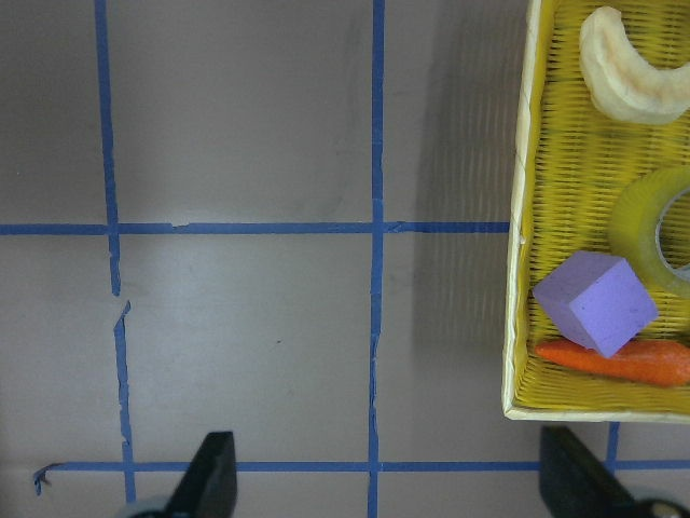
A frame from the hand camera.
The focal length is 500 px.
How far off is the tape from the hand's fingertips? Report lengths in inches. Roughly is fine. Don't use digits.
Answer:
fourteen inches
